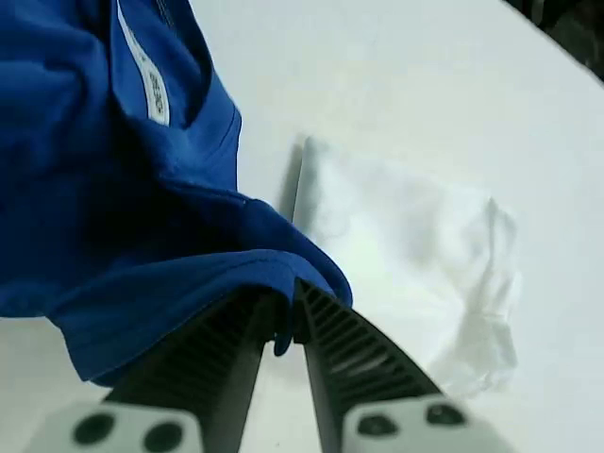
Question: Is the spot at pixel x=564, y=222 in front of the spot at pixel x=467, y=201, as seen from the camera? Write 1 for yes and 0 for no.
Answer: 0

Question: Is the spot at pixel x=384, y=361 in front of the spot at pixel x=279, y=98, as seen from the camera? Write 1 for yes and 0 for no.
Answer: 1

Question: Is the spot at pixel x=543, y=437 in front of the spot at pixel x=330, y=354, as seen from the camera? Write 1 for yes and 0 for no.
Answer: 0

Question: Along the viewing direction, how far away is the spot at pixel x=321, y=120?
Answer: 27.9 cm.

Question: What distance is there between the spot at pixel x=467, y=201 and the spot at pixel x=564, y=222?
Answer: 13.5 cm.

